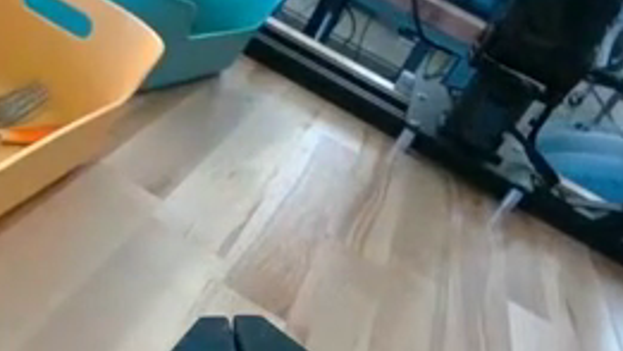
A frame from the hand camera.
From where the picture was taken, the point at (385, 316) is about 45.2 cm away.
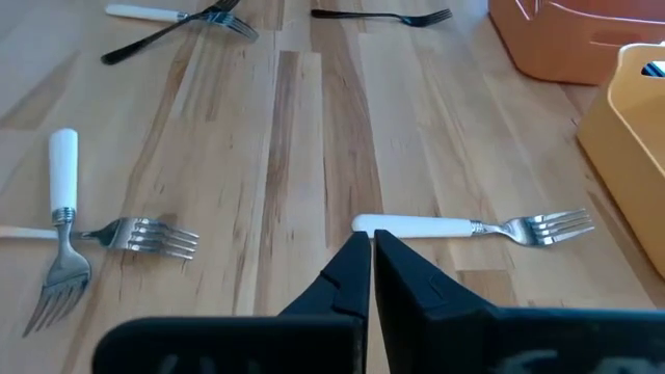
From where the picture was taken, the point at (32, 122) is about 26.4 cm away.
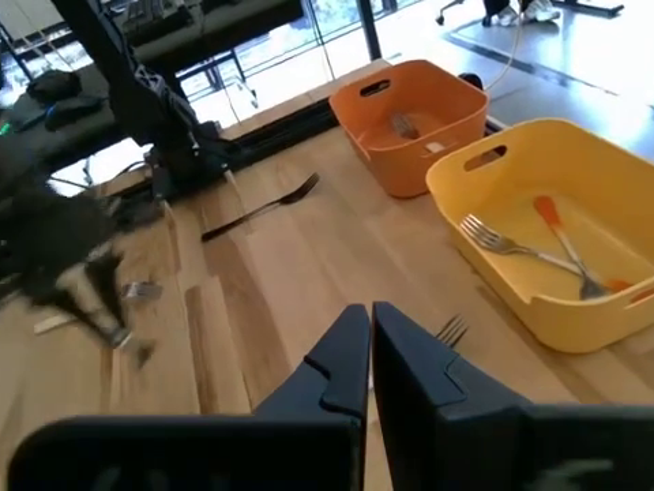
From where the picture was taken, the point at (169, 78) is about 89.8 cm away.
